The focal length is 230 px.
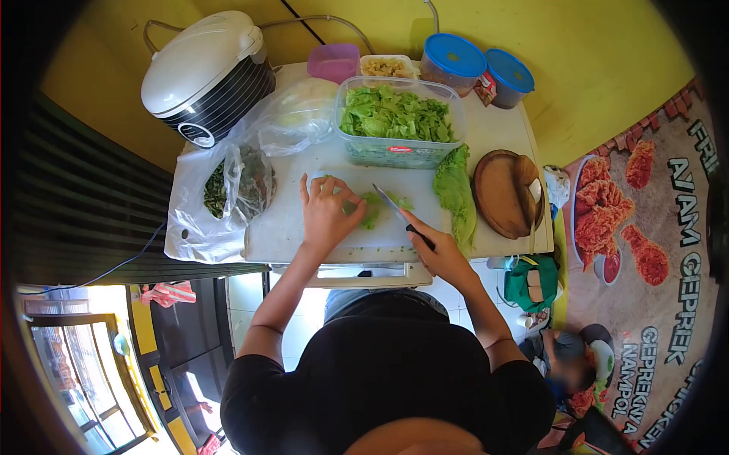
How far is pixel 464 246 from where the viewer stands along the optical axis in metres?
0.43

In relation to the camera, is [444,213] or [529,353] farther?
[529,353]

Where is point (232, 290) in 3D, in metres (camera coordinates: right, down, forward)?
(-0.894, 0.437, 1.290)

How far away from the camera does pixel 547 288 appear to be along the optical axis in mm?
1051

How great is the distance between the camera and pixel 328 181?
1.253 feet

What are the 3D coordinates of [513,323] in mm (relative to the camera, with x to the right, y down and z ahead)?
(975, 672, 1257)

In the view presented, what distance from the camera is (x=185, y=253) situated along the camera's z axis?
0.40 m

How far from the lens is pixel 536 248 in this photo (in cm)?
42.9

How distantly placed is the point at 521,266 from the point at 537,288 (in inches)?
7.10

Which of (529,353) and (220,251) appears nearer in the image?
(220,251)

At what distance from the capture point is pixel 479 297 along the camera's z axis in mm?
346

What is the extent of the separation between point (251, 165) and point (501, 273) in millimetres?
1498

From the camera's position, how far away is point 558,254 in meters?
1.20

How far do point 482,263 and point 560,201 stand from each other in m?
0.73

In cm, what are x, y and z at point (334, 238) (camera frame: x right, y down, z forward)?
(-5.4, 2.2, 36.2)

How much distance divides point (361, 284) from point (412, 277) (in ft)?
0.34

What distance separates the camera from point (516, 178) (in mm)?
422

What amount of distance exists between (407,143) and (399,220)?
0.475ft

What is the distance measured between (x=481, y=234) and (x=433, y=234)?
5.74 inches

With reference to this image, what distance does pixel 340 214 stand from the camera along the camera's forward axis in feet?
1.19
